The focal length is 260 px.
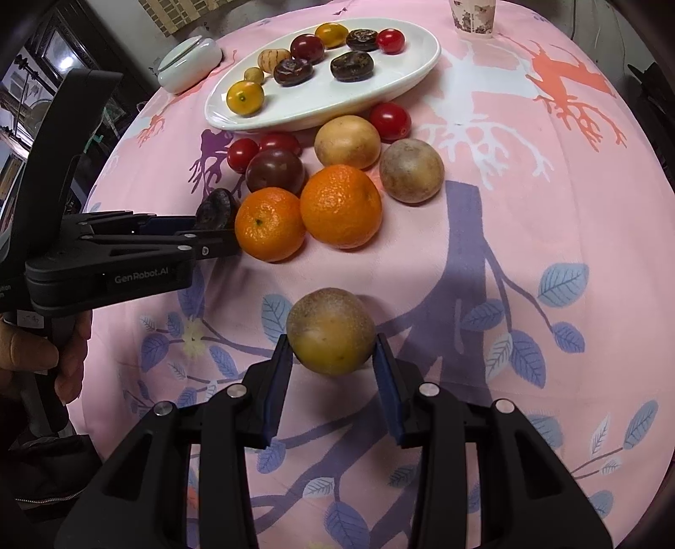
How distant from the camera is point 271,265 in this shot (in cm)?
16.9

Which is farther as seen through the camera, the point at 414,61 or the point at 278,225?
the point at 414,61

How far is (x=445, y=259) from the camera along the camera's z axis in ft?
0.455

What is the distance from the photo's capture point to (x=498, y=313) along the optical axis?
0.121 meters

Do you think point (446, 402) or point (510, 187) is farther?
point (510, 187)

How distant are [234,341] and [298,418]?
6.5 centimetres

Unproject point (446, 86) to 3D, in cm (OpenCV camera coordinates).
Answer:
(10.2, -17.3, 17.4)

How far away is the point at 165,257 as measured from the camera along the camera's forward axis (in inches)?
3.73

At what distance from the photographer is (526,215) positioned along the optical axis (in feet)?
0.423

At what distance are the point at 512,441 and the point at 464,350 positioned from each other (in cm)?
7.6

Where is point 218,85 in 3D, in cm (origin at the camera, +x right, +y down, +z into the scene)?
(-14.3, -23.4, 23.1)

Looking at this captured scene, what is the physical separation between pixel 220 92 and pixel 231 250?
0.732 feet

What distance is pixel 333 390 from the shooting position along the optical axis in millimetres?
134

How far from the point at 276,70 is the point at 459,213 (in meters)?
0.237

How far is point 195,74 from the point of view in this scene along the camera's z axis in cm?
32.2

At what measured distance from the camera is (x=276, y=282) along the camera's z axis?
16.4 centimetres

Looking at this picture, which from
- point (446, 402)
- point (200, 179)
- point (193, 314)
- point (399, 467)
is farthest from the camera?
point (200, 179)
